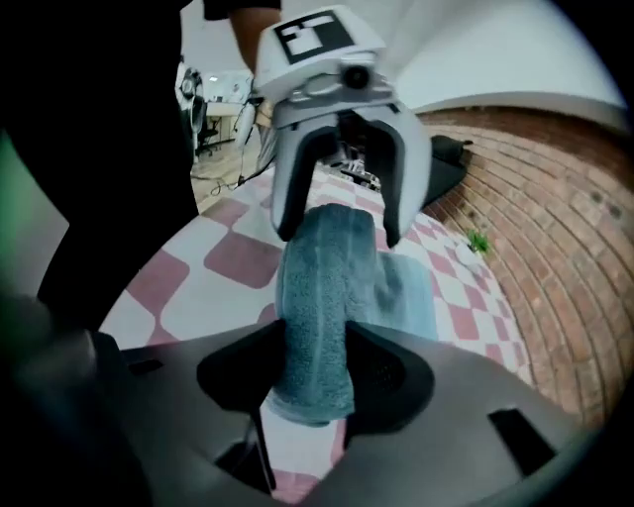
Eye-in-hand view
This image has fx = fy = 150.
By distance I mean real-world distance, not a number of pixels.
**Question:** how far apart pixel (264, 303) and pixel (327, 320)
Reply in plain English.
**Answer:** It's about 67 mm.

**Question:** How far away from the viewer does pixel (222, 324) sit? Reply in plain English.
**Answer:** Depth: 105 mm.

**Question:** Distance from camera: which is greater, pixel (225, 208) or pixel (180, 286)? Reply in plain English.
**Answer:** My answer is pixel (225, 208).

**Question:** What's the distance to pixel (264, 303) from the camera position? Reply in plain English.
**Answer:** Around 129 mm.

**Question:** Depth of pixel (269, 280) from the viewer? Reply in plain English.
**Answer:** Pixel (269, 280) sits about 147 mm away.

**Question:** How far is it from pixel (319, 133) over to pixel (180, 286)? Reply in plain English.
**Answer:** I get 179 mm.

